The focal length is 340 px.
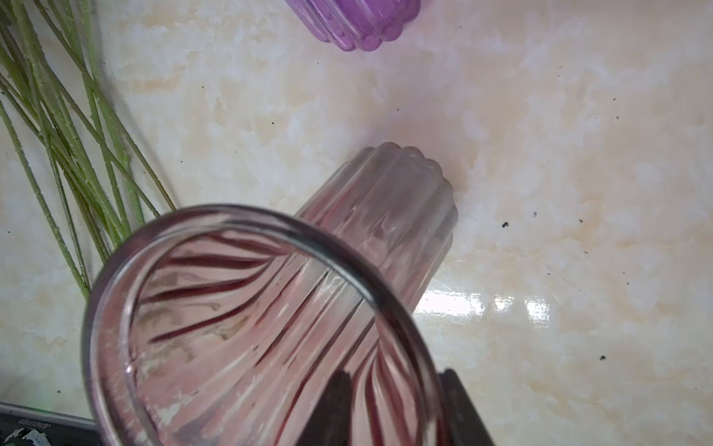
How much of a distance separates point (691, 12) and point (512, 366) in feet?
0.92

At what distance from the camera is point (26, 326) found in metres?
0.44

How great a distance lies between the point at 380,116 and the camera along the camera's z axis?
272 millimetres

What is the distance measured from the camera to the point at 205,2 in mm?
290

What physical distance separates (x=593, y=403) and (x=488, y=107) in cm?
24.8

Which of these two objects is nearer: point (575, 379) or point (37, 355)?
point (575, 379)

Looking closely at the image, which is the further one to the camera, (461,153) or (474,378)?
(474,378)

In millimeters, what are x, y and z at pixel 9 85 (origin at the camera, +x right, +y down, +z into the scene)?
(-326, -124, 348)

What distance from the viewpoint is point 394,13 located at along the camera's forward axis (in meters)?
0.21

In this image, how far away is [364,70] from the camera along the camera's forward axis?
266mm

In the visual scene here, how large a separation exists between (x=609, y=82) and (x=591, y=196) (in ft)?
0.26

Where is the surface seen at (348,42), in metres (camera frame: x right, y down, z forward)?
(-0.005, -0.120, 0.234)

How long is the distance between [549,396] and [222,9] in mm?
416

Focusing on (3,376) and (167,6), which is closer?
(167,6)

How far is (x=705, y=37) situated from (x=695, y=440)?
0.29 metres

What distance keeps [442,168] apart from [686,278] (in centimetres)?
19.9

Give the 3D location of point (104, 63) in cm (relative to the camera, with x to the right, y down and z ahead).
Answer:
(-23.3, -14.1, 33.3)

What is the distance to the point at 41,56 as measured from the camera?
0.31 metres

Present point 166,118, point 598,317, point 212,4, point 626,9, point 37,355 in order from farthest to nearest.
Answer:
1. point 37,355
2. point 166,118
3. point 212,4
4. point 598,317
5. point 626,9

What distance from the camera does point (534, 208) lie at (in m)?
0.26

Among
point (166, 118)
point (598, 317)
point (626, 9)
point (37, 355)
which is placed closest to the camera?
point (626, 9)

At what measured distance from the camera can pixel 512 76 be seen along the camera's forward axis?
23.6cm

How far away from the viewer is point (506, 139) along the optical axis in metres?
0.25
